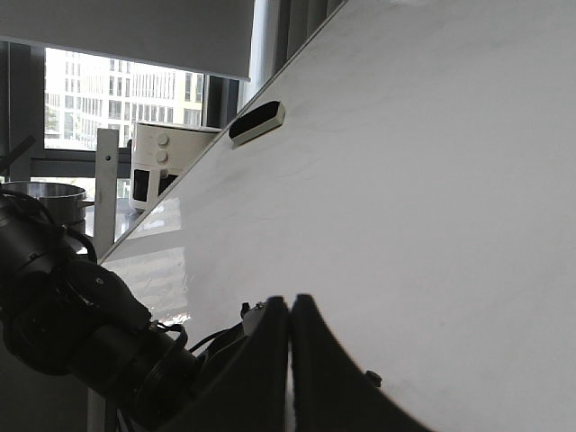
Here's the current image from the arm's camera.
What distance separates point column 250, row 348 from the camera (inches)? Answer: 3.4 inches
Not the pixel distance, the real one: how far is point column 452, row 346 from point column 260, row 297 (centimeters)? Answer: 23.5 centimeters
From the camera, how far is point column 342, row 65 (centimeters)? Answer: 81.0 centimeters
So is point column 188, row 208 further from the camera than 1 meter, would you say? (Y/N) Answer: N
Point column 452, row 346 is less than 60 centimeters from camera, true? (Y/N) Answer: Y
